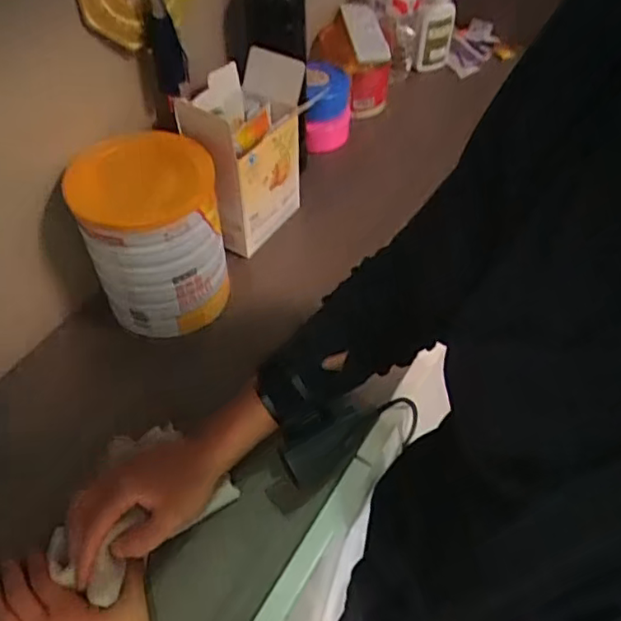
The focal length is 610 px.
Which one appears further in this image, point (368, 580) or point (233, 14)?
point (233, 14)

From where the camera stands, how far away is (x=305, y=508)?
505 mm

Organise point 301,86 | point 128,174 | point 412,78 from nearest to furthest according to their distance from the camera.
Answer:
point 128,174 → point 301,86 → point 412,78

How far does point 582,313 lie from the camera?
1.577 feet

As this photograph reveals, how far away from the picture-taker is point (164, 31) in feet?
1.900

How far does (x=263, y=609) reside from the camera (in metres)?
0.461

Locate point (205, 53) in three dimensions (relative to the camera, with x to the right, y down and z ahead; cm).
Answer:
(-12.3, -30.1, 71.1)

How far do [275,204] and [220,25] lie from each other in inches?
8.85

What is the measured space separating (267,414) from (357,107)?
0.538m

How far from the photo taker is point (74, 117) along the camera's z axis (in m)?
0.616

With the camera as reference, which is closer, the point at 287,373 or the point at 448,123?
the point at 287,373

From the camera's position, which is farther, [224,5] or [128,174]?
[224,5]

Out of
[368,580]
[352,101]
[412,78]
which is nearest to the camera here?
[368,580]

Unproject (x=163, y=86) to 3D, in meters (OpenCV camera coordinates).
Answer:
(-0.160, -0.244, 0.665)

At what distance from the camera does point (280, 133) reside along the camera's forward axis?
24.73 inches

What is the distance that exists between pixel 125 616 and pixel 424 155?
791 millimetres

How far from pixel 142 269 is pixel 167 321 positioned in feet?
0.254

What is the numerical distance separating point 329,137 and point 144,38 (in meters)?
0.317

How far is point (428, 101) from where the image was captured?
0.986 m

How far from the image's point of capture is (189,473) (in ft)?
1.545

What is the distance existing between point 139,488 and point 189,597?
0.093 meters

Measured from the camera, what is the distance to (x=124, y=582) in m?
0.447

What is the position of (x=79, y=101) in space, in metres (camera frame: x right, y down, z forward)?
(-0.226, -0.204, 0.596)
